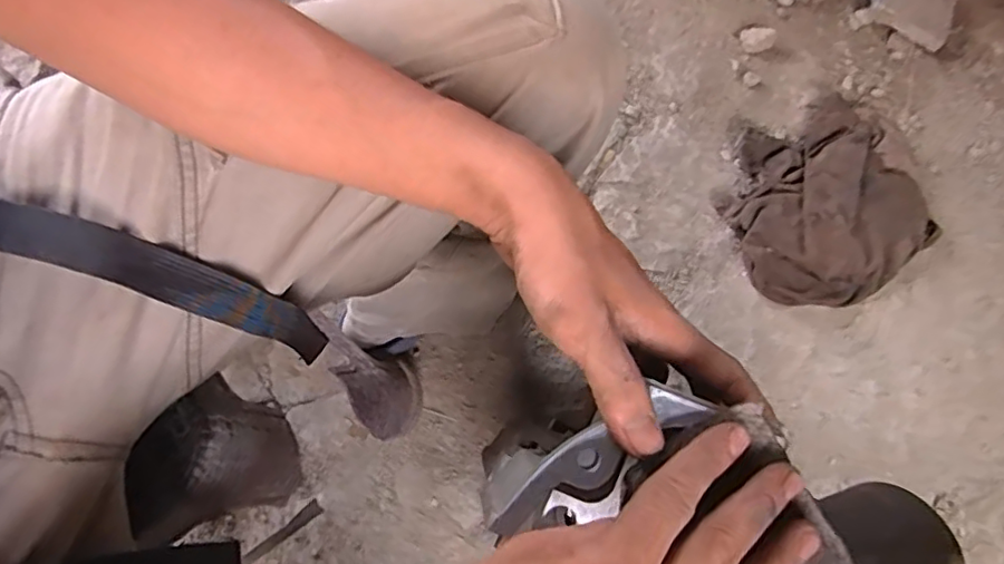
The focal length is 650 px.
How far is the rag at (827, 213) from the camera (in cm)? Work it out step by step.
Endpoints: (752, 126), (842, 307)
Real size ≈ 24.6 cm
Apparent size = √((842 - 752)² + (307 - 126)²) = 202 px
Distance from the camera = focal length · real size / apparent size = 650 · 24.6 / 202 = 79.2 cm
